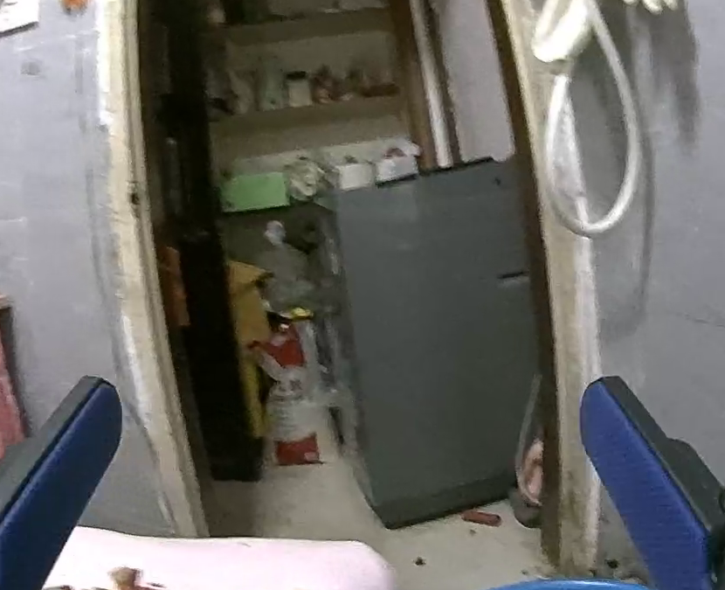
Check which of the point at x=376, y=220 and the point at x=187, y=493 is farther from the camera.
the point at x=376, y=220
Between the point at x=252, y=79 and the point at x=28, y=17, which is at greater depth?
the point at x=252, y=79
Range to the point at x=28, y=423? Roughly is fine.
about 78 centimeters
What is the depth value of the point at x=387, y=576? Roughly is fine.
about 40 centimeters
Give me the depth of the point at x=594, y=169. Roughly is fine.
about 83 centimeters
